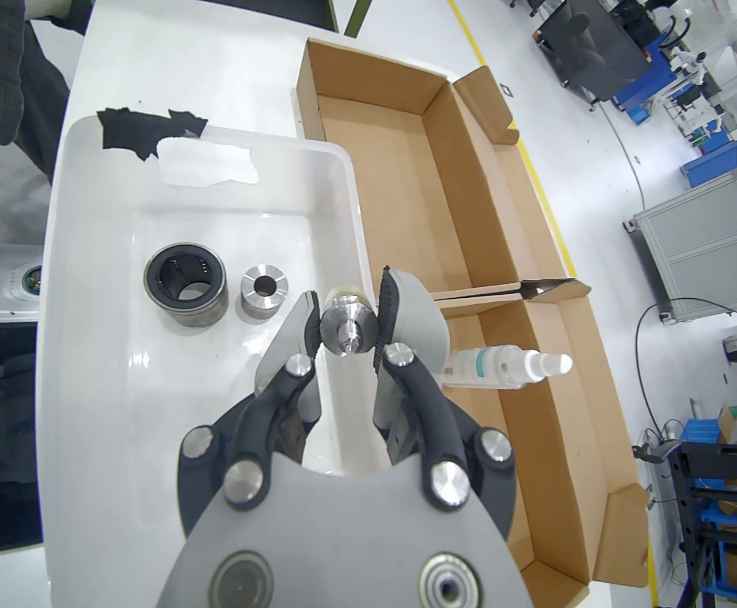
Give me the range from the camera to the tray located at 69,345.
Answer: 15.6 cm
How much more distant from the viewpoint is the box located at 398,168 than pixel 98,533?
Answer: 21.1 cm
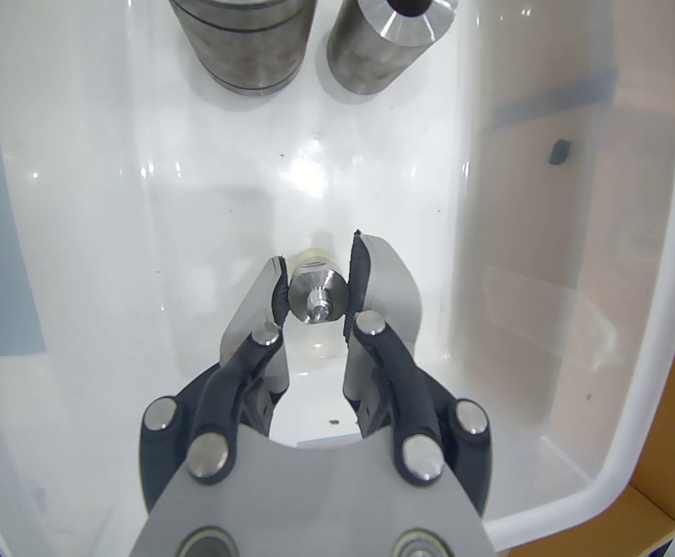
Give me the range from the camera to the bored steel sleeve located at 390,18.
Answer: 8.7 cm
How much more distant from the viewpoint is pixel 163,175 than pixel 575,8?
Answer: 4.0 cm
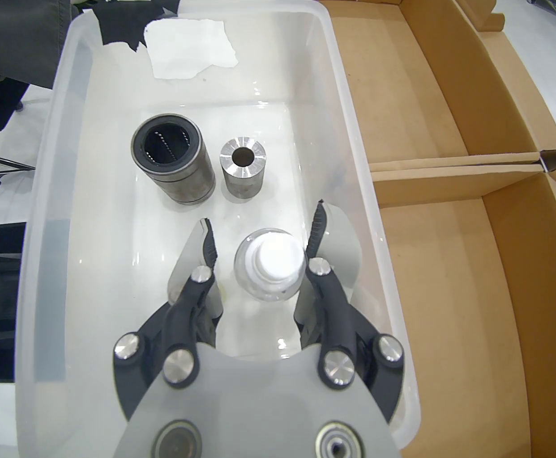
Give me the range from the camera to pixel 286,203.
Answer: 22.3 cm
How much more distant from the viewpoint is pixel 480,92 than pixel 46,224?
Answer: 11.7 cm
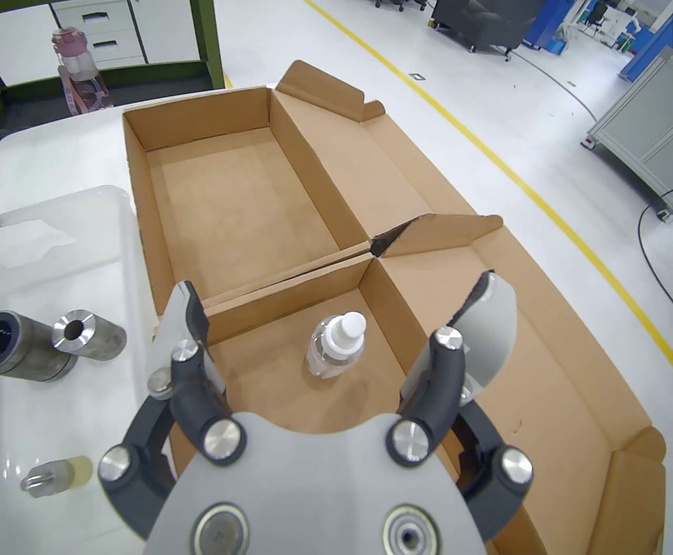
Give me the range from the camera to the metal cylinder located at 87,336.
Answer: 20.8 cm
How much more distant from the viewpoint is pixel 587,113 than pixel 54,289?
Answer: 210.3 cm
